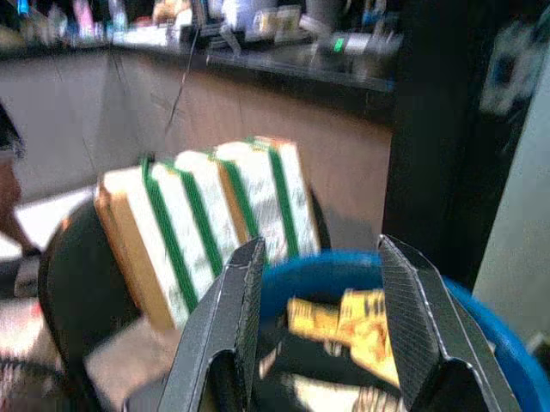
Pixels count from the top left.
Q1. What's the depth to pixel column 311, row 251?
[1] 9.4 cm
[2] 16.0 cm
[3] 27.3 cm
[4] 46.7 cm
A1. 4

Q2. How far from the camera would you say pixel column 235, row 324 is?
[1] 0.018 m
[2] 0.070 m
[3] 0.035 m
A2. 2

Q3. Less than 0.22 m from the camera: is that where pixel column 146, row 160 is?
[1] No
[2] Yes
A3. 1

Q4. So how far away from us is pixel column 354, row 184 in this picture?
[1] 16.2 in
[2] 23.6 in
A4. 2

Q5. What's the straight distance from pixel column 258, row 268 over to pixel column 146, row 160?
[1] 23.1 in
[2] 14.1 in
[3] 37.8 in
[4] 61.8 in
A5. 2

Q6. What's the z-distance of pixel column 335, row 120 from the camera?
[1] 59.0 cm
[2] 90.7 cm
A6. 1

